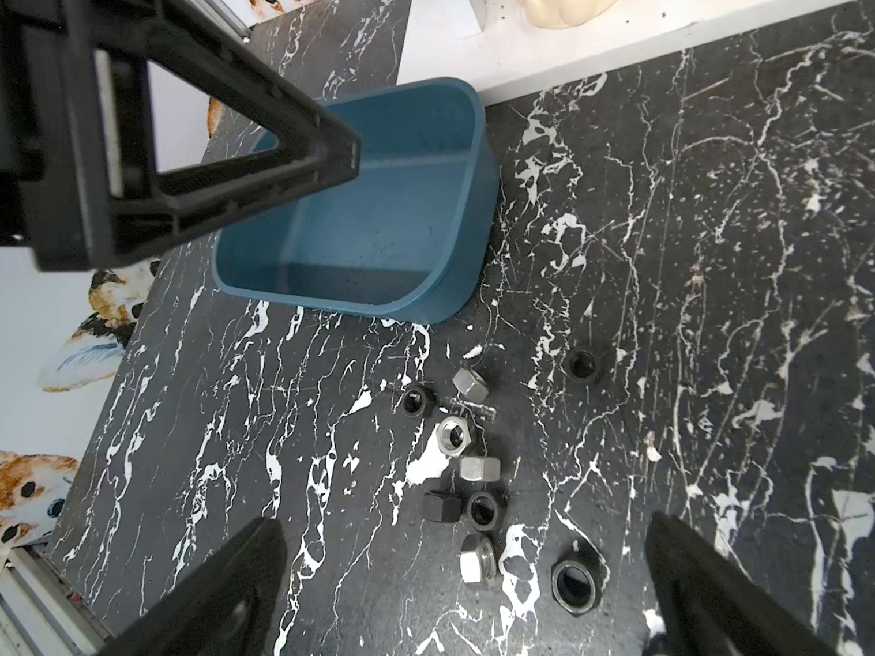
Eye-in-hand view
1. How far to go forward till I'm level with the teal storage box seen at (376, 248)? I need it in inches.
10.6 inches.
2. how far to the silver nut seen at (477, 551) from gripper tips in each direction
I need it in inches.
Right 0.2 inches, down 4.6 inches and forward 2.9 inches.
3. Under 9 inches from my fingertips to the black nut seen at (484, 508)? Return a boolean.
True
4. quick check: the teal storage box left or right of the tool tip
Left.
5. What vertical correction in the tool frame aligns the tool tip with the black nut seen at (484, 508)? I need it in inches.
Down 4.7 inches.
